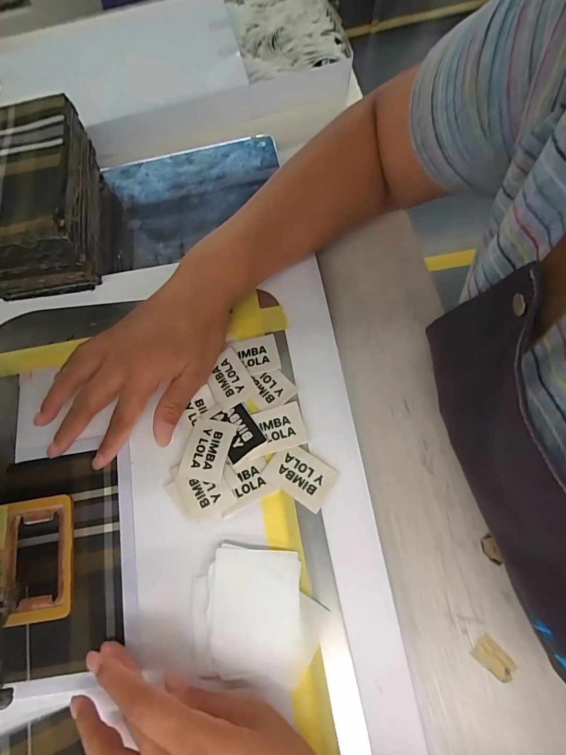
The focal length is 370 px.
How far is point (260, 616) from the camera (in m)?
0.243
